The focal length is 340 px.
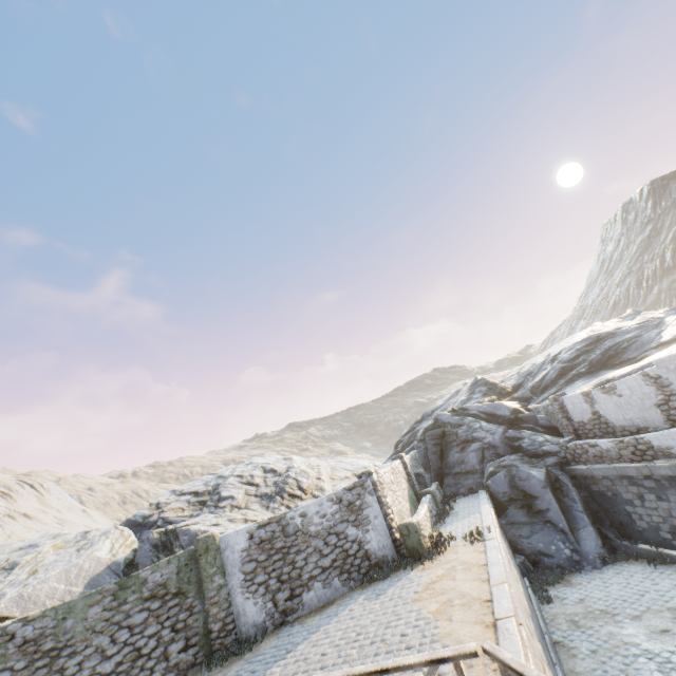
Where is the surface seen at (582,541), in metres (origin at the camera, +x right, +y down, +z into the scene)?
(10.21, 8.49, 14.12)

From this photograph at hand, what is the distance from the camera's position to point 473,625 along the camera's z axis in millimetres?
6680

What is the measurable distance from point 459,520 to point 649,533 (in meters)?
6.78

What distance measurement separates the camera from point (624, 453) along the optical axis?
13367 millimetres

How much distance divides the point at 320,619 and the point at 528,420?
606 inches

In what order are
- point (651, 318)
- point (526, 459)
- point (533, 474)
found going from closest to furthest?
1. point (533, 474)
2. point (526, 459)
3. point (651, 318)

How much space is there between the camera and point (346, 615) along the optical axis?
9.35 m

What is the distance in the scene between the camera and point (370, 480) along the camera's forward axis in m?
12.7

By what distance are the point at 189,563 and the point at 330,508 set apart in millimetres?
4698

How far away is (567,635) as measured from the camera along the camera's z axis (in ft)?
34.4

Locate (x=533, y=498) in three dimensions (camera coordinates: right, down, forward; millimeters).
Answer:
(9198, 7512, 15867)

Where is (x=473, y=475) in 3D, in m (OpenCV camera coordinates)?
(7.47, 7.58, 18.59)

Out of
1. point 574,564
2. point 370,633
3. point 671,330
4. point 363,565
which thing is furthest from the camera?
point 671,330

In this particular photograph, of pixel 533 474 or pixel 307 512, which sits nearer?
pixel 307 512

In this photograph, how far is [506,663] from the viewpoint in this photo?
11.9 ft

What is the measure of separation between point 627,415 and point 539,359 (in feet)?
59.0

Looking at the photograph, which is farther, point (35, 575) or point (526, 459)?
point (526, 459)

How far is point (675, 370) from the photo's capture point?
11.6 meters

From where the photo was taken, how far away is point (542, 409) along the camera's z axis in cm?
1992

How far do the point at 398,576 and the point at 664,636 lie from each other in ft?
23.2

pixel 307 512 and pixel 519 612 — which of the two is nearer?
pixel 519 612

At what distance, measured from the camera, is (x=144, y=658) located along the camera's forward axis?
9430mm

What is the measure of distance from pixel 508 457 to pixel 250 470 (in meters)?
15.7
